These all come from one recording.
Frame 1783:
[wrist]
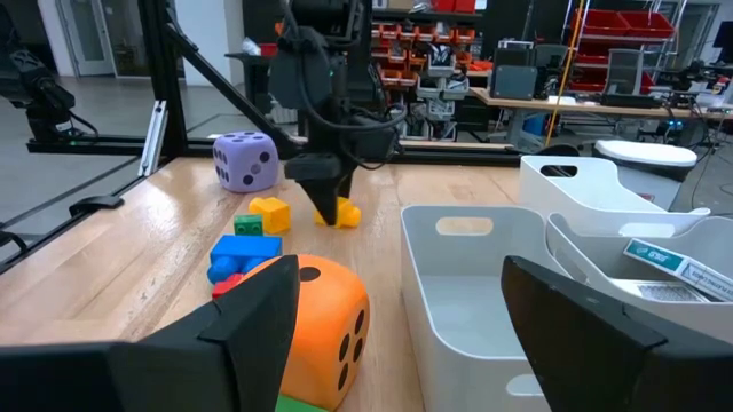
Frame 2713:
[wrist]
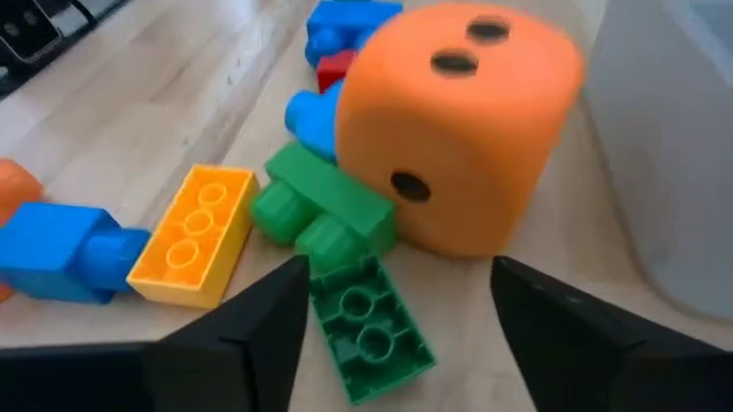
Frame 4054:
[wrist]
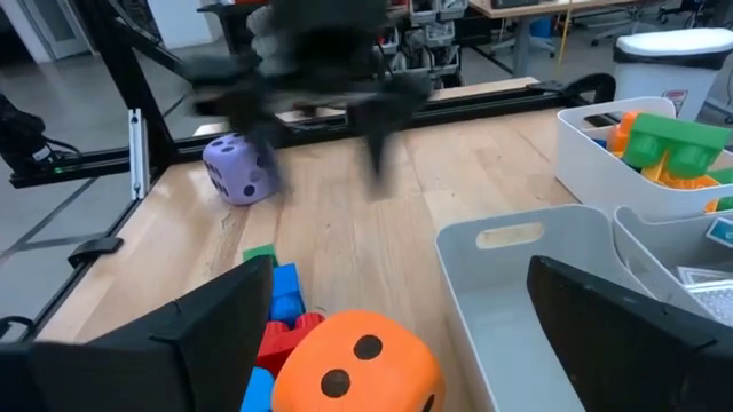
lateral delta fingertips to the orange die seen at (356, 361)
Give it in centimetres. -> 1.7 to the left
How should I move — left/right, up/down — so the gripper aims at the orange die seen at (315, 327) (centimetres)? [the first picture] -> 4.1 to the left; 8.3 down
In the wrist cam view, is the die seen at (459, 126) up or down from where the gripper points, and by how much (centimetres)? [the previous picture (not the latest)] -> 3.9 up
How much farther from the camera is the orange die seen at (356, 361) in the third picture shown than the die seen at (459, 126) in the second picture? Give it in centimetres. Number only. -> 9.4
